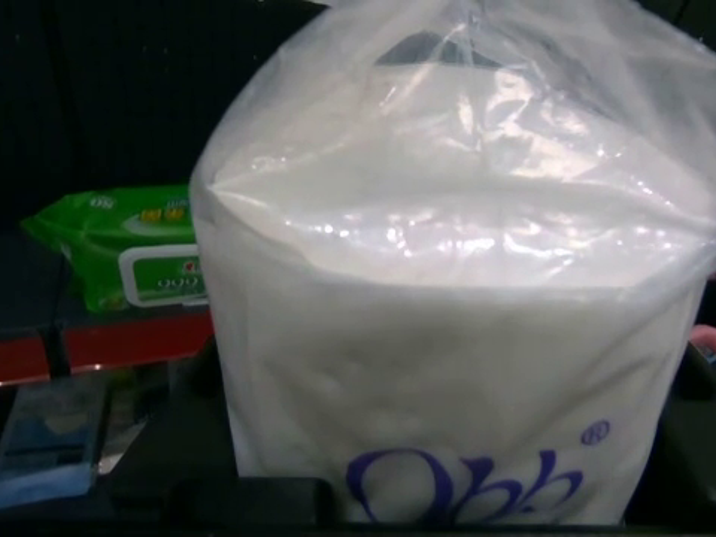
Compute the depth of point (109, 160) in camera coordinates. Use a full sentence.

From the lens, point (109, 160) is about 24.3 in away.

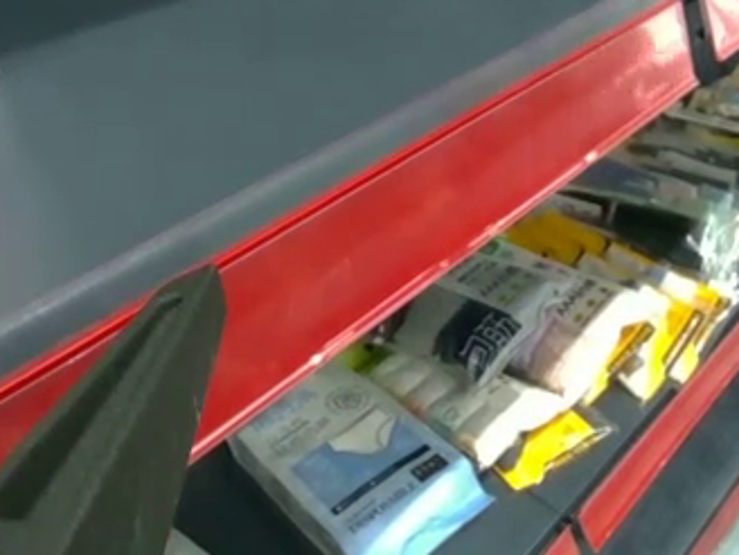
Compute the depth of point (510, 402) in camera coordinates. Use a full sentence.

From the lens, point (510, 402) is about 23.4 in away.

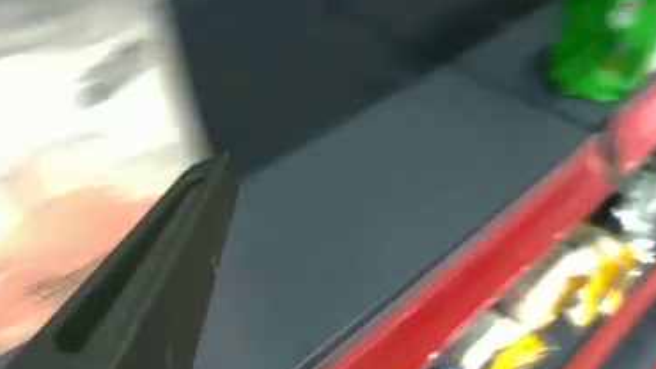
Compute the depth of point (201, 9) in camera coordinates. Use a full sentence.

From the lens, point (201, 9) is about 19.5 in away.

